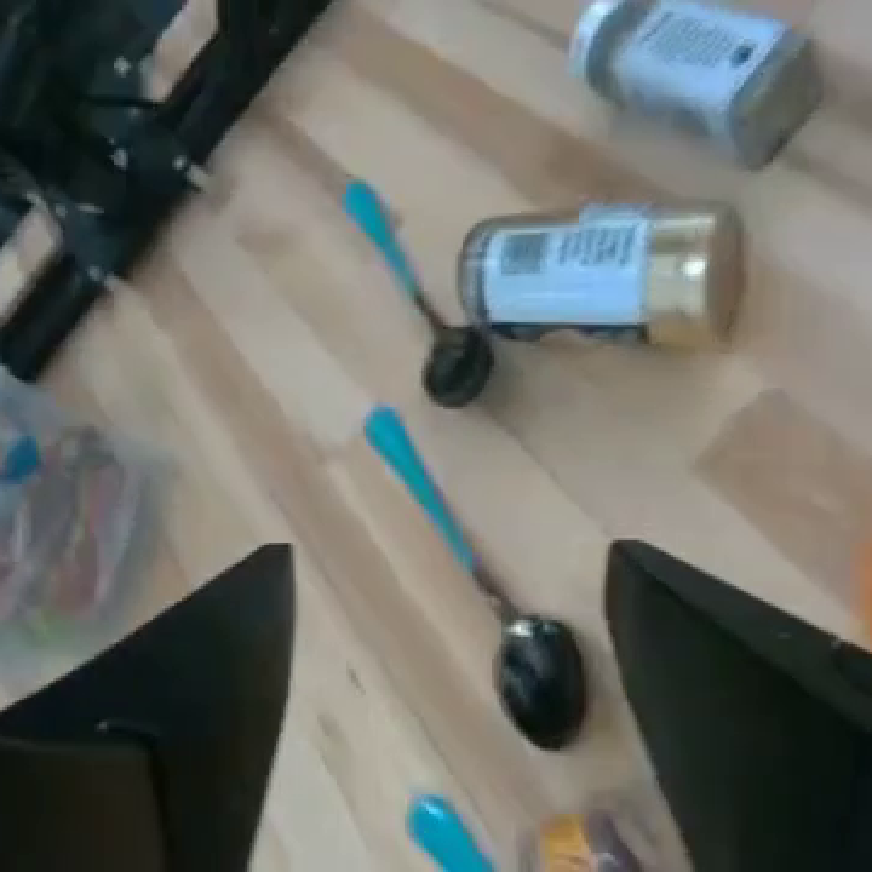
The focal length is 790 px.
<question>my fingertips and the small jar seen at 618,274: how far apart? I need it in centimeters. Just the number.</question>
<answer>23</answer>
